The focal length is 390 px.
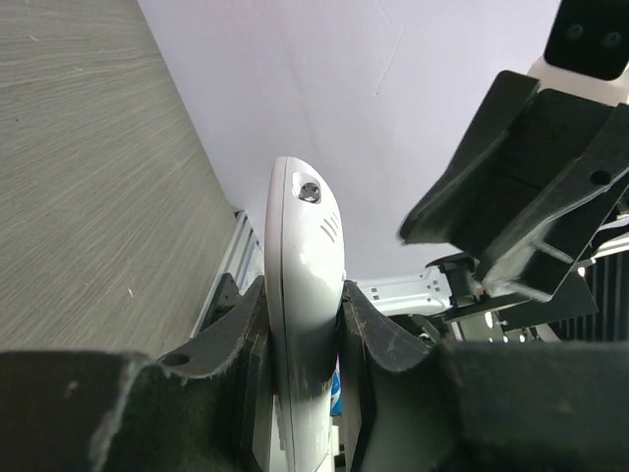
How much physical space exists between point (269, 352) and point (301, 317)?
15 mm

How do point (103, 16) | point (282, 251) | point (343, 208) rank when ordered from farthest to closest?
point (343, 208)
point (103, 16)
point (282, 251)

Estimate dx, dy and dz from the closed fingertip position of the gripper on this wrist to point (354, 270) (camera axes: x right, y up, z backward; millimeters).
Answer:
(85, -51, -668)

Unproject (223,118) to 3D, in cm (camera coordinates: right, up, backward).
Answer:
(-15.6, 20.4, -65.5)

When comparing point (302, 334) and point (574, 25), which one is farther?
point (574, 25)

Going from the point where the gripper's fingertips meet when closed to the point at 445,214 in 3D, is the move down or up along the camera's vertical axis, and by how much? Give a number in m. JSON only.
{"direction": "up", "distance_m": 0.030}

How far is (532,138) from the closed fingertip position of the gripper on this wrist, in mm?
154

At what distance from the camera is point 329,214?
0.100m

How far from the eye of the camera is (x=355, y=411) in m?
0.077

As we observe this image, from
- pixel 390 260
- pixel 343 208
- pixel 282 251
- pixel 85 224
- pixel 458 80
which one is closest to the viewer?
pixel 282 251

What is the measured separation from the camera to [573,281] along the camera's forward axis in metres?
0.910

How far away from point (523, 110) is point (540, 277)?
0.291ft

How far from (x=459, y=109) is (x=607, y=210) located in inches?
21.04

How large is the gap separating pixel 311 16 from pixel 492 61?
305 mm

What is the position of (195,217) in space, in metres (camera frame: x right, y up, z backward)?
(-0.168, 0.028, -0.538)

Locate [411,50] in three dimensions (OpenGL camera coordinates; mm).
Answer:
(154, 301, -615)

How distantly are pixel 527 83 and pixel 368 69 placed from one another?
46.6 centimetres

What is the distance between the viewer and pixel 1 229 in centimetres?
24.6

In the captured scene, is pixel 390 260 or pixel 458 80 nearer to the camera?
pixel 458 80

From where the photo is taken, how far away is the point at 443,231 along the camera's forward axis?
0.204m

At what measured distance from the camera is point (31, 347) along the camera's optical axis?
0.244 m

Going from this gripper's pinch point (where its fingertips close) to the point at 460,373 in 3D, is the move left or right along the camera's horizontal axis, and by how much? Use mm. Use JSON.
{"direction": "right", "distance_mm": 16}

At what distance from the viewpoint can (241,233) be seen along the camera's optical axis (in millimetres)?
700

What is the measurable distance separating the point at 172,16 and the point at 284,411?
25.37 inches

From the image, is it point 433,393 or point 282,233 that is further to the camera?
point 282,233

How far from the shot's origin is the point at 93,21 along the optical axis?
42.1 cm

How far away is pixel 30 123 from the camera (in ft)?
0.968
